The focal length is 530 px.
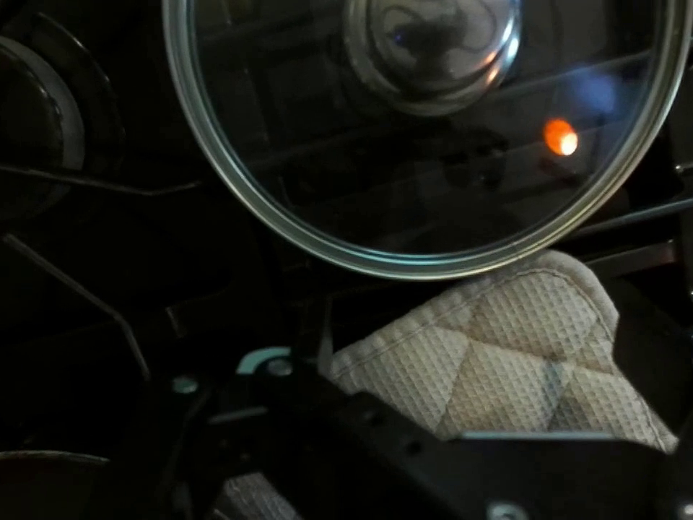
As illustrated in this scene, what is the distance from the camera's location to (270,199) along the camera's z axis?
212mm

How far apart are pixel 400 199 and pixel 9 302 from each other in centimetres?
20.3

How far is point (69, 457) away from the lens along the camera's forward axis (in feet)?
0.72

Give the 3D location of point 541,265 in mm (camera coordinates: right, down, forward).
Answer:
(87, 2, 232)

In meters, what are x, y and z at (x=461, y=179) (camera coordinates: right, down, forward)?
(0.053, -0.037, 0.242)

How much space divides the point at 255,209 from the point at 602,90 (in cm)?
15.6

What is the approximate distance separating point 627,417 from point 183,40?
9.30 inches

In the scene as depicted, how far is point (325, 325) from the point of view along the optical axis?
0.455ft

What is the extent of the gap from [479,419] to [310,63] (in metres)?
0.17

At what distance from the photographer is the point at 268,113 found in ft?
0.79

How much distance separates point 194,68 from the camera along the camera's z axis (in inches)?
7.82

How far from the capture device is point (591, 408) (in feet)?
0.75

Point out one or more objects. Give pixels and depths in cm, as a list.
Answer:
- whitish quilted cloth (519, 347): 23.2 cm

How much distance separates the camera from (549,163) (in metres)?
0.23

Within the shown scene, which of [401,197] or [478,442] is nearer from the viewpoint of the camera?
[478,442]

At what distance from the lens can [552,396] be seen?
23.0 cm

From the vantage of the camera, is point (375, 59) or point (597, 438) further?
point (375, 59)

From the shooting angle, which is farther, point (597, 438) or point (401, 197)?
point (401, 197)
